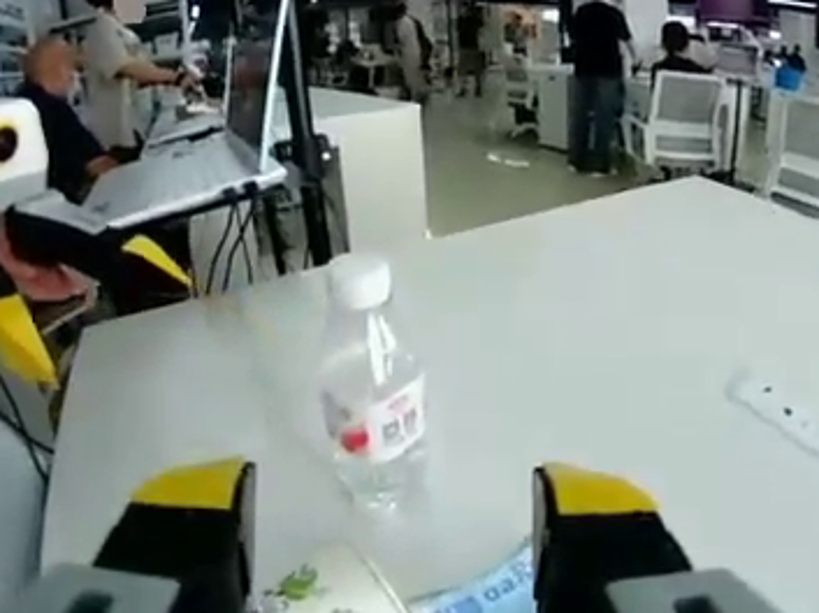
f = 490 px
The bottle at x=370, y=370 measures 54 mm across.
